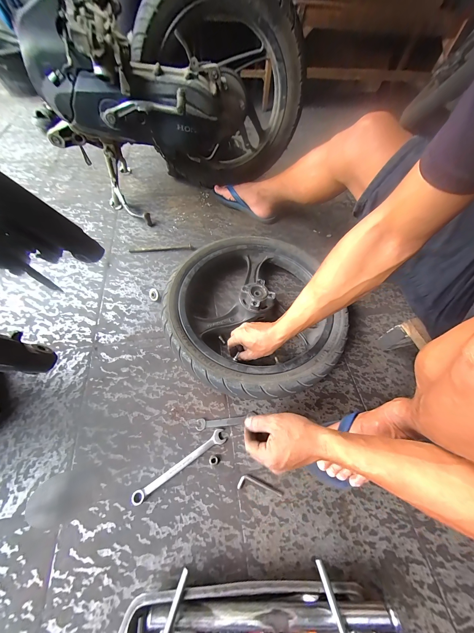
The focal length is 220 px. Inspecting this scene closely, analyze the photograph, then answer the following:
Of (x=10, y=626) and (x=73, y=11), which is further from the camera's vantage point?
(x=73, y=11)

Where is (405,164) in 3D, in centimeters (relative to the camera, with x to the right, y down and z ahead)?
(27.9, -25.2, 36.7)

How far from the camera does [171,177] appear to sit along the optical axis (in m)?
0.880

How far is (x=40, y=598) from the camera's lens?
324 millimetres

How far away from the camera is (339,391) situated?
0.499 m

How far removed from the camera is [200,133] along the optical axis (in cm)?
58.0

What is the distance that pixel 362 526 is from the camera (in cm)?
38.3

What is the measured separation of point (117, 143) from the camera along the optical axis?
0.622 metres

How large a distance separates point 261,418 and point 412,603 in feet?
1.186

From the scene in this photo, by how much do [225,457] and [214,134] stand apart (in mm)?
804

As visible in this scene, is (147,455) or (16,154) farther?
(16,154)

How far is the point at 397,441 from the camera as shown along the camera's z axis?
29.8 centimetres

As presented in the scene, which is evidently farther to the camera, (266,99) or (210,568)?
(266,99)

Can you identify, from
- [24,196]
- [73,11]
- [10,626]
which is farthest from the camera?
[73,11]

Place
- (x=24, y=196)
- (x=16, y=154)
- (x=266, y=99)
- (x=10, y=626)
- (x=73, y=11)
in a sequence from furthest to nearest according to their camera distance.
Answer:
(x=266, y=99), (x=16, y=154), (x=73, y=11), (x=10, y=626), (x=24, y=196)

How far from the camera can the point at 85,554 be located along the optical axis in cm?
34.9

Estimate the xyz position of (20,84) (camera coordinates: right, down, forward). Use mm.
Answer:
(-1228, -1312, 1253)

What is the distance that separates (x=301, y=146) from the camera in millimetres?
1468

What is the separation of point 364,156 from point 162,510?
2.395ft

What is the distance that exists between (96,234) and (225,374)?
635 millimetres

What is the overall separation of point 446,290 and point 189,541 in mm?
599

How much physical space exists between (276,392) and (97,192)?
0.954 m

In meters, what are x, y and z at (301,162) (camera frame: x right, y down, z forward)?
(0.162, -0.382, 0.551)
